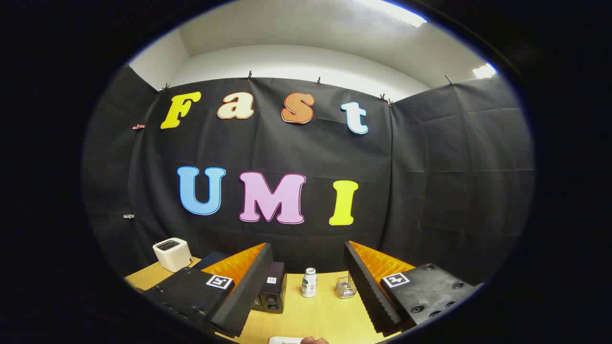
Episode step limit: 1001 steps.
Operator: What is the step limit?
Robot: The step limit is 1001 steps.
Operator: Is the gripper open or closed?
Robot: The gripper is open.
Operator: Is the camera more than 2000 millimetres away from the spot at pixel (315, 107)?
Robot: no
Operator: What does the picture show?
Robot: A fisheye view shows a gripper's two jaws over a wooden table with a few small objects, in front of black cloth with colourful letters on it.
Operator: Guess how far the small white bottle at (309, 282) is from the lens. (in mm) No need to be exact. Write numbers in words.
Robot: four hundred fifty-six millimetres
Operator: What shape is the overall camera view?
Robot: Roughly round
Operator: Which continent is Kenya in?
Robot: Kenya is in Africa.
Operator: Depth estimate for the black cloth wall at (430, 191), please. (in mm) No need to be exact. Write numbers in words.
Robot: seven hundred twenty-two millimetres
